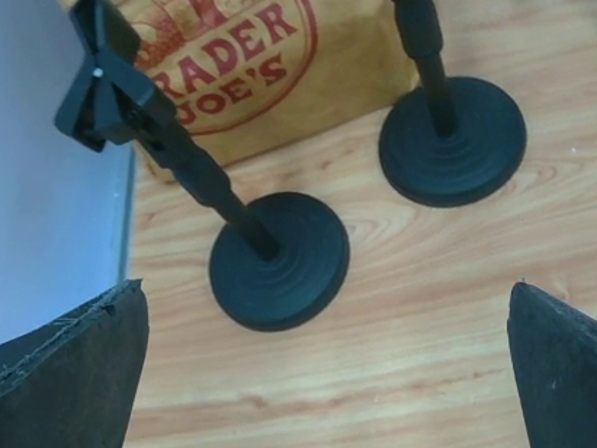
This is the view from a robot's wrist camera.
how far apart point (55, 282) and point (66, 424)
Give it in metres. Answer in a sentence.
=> A straight line from point (55, 282) to point (66, 424) would be 0.444 metres long.
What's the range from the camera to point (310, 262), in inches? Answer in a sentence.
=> Along the camera's viewing axis, point (310, 262) is 17.8 inches out.
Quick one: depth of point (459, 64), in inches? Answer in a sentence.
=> Relative to the camera, point (459, 64) sits at a depth of 19.8 inches.
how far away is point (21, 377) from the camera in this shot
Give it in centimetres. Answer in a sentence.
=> The range from the camera to point (21, 377) is 8.9 centimetres.
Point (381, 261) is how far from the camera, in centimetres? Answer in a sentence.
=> The depth of point (381, 261) is 44.9 centimetres.
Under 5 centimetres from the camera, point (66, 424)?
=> no
